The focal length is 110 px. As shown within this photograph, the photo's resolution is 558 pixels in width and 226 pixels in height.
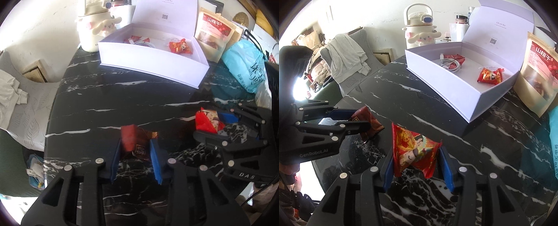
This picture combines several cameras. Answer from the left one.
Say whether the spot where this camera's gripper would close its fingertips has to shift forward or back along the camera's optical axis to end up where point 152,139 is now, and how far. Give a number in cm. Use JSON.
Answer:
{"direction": "back", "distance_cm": 2.5}

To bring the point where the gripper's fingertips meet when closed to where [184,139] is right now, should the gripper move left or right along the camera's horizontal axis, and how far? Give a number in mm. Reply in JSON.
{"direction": "right", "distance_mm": 69}

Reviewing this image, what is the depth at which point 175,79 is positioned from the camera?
0.19m

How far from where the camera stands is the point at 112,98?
0.17 meters

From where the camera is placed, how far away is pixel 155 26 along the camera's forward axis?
26.9cm

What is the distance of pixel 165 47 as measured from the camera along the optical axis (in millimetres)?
272

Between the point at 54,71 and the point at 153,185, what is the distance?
84.5 centimetres

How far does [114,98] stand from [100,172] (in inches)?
4.78

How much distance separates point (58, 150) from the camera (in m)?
0.12

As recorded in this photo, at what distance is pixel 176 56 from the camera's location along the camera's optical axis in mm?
152

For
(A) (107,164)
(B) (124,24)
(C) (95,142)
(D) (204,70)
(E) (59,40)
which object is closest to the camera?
(A) (107,164)

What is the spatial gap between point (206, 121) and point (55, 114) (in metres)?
0.23

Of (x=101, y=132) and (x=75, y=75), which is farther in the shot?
(x=75, y=75)

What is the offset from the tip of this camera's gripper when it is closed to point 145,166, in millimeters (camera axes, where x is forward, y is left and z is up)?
(-14, -12, -32)

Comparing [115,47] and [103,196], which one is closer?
[103,196]

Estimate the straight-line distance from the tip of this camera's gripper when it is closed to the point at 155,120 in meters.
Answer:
0.04

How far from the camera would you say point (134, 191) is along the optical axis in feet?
0.33

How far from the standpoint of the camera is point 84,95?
0.552 feet

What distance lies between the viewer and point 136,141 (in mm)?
100

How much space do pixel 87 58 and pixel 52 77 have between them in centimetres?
63.1

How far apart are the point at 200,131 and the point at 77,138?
0.17 m

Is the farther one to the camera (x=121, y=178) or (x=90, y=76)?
(x=90, y=76)

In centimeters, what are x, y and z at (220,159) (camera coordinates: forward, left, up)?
(11.7, -13.4, -7.6)

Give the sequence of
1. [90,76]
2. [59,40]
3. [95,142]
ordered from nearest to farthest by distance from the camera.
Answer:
1. [95,142]
2. [90,76]
3. [59,40]

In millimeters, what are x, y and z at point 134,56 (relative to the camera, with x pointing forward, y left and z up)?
(178, 4, 101)

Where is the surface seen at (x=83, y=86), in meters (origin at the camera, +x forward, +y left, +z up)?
(0.179, 0.098, 0.047)
